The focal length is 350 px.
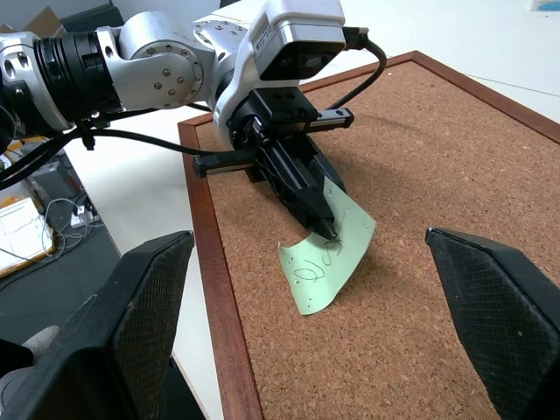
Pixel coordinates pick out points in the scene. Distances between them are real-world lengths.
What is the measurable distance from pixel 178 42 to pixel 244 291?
166 mm

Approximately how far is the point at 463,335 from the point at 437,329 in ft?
0.324

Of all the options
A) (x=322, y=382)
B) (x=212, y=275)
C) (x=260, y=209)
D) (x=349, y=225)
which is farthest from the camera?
(x=260, y=209)

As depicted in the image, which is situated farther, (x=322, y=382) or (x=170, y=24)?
(x=170, y=24)

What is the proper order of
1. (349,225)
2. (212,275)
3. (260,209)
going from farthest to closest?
(260,209)
(212,275)
(349,225)

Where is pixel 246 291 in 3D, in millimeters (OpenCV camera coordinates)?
(-17, 49, 206)

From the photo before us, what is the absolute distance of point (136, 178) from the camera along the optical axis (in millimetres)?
324

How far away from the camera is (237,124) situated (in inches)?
8.74

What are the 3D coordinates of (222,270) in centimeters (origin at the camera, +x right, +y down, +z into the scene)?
(-3.3, 3.9, 21.9)

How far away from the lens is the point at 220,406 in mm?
166

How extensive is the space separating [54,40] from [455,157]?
11.46 inches

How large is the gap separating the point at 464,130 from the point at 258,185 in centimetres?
17.5

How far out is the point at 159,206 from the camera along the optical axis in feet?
0.946

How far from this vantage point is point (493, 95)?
309mm

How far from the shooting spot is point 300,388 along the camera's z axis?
0.534 ft

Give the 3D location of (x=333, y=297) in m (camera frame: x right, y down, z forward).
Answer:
(0.033, 0.049, 0.193)

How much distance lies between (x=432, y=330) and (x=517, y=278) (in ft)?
0.383

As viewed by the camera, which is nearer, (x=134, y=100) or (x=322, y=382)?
(x=322, y=382)

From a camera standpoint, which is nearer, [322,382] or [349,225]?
[322,382]

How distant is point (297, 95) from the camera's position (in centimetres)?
22.2

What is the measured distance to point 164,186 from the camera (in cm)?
30.6

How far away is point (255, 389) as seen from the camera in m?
0.166

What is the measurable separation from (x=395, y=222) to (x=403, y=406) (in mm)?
110
